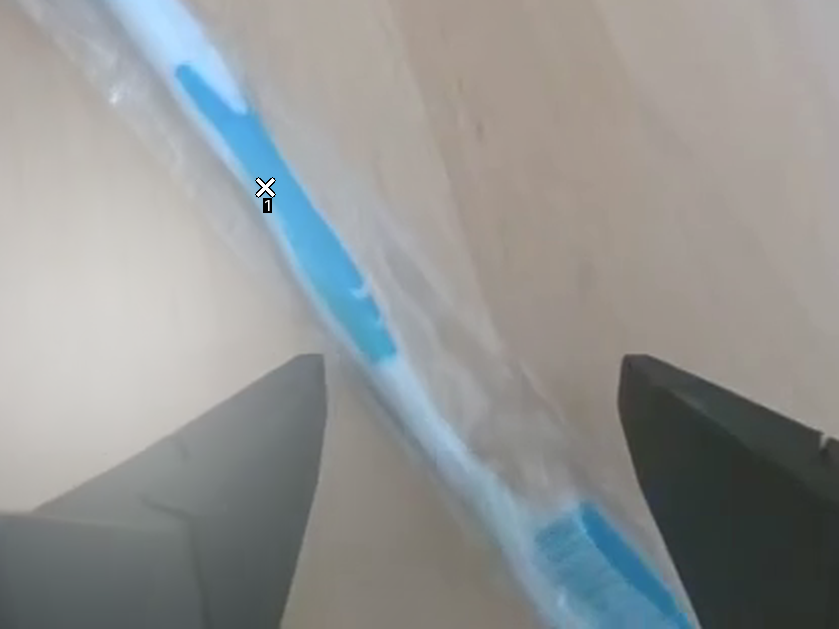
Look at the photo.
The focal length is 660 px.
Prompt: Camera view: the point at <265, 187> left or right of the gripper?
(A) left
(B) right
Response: (A)

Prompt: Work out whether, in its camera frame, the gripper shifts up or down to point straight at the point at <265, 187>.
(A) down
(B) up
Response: (B)

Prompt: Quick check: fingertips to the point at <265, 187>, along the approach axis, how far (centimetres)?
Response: 1.7 cm

